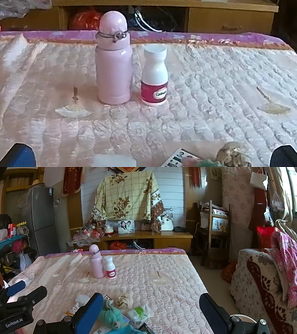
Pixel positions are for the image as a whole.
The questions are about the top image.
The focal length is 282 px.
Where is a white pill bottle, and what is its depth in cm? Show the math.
Position in the image: (155, 75)
Edges: (152, 105), (157, 45)
Size in pixels = sqrt((157 - 152)**2 + (105 - 45)**2) = 60 px
Actual size ~ 11.1 cm
Depth = focal length * actual size / size in pixels = 282 * 11.1 / 60 = 52.2 cm
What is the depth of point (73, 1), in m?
1.486
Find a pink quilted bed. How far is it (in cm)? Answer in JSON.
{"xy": [248, 93], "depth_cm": 57.3}
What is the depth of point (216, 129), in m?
0.465
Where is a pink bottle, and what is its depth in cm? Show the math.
Position in the image: (115, 58)
Edges: (113, 11), (113, 105)
Size in pixels = 105 - 11 = 94 px
Actual size ~ 17.3 cm
Depth = focal length * actual size / size in pixels = 282 * 17.3 / 94 = 51.9 cm
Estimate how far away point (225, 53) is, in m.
0.757
